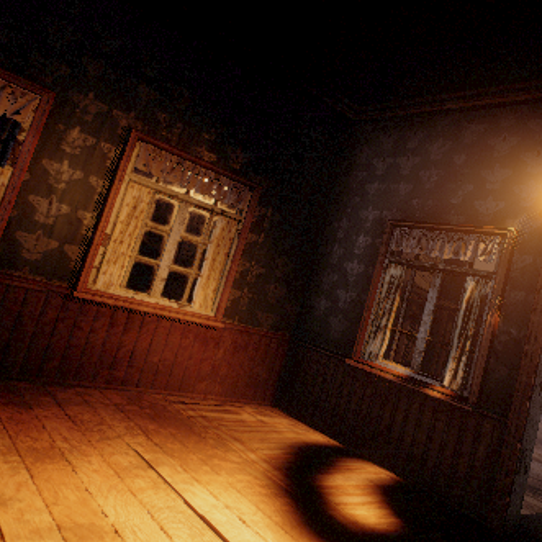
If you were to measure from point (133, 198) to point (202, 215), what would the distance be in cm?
1881

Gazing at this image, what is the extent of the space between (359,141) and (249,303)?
2506 millimetres

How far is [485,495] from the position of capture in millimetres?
4221

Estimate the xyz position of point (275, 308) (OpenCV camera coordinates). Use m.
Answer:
(0.10, 0.43, 6.46)

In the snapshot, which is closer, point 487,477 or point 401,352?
point 487,477

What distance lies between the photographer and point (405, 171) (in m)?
5.84

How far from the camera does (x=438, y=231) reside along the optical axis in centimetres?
519

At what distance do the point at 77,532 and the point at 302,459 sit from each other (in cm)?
222

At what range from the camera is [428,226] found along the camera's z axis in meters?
5.28

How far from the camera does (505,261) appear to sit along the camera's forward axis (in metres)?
4.48

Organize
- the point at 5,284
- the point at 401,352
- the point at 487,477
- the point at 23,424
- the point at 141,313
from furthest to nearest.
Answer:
the point at 401,352 → the point at 141,313 → the point at 5,284 → the point at 487,477 → the point at 23,424

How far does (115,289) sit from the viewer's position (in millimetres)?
5281

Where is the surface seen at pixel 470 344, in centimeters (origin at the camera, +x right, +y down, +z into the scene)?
(182, 66, 461)

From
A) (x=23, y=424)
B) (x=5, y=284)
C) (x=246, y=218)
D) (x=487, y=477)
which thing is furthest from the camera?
(x=246, y=218)

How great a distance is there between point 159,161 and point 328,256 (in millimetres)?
2368

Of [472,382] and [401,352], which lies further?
[401,352]

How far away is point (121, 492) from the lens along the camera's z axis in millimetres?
3255

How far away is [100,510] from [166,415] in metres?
2.08

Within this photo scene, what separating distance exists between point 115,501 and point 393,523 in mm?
1831

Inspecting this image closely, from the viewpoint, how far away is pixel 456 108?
5350mm

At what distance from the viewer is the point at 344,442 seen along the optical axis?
5.55 m

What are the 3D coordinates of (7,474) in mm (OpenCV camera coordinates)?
(-1389, 1075, 3151)

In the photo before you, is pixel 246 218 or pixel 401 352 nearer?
pixel 246 218
